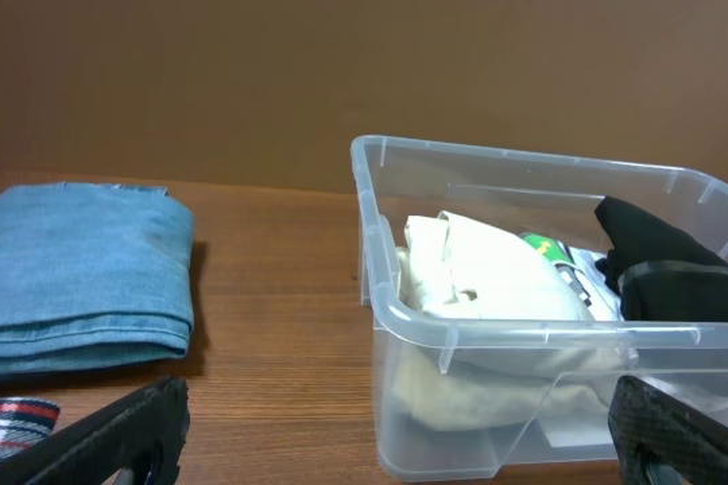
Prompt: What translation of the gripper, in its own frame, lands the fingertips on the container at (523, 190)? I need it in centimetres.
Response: right: 12.2 / down: 7.5 / forward: 35.5

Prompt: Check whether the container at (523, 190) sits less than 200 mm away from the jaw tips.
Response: No.

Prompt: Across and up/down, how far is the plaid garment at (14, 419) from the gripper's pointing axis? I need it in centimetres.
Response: left: 19.0 / down: 9.8

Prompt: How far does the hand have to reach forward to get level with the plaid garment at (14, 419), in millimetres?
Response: 81

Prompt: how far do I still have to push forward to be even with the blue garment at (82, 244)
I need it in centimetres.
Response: 23.2

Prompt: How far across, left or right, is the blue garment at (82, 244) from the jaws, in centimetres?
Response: left: 25.1

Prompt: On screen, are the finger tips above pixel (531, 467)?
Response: Yes.

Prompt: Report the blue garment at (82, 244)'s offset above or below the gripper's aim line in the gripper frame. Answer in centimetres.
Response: down: 7.7

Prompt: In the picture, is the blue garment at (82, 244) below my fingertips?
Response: No.

